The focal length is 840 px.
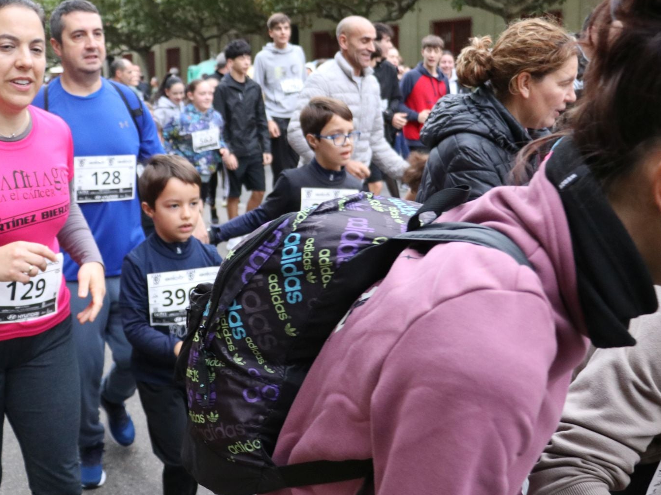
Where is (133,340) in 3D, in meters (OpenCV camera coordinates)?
(-0.72, 0.34, 3.05)

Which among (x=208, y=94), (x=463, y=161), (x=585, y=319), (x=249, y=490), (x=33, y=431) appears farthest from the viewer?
(x=208, y=94)

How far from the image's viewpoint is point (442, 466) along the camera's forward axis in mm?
892

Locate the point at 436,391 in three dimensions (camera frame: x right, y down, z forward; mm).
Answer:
(109, 148, 874)

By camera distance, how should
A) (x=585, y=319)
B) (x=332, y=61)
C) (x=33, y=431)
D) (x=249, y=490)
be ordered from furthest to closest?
(x=332, y=61) → (x=33, y=431) → (x=249, y=490) → (x=585, y=319)

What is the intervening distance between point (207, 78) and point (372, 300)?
826 cm

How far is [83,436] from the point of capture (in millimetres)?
3529

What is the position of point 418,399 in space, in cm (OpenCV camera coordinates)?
(9, 16, 89)

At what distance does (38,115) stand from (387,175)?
19.7ft

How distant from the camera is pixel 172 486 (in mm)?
3069

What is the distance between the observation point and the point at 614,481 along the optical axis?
5.20ft

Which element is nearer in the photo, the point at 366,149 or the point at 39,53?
the point at 39,53

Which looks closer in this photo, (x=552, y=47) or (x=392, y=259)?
(x=392, y=259)

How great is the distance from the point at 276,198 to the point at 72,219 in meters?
1.55

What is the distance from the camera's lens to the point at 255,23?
27916 millimetres

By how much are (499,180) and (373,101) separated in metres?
3.25

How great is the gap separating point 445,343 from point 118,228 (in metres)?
2.86

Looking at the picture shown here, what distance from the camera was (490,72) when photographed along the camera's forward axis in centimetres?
311

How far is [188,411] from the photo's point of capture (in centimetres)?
130

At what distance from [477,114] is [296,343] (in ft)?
6.99

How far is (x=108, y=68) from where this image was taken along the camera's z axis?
37.5 meters

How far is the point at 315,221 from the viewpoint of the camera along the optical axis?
1.15 m
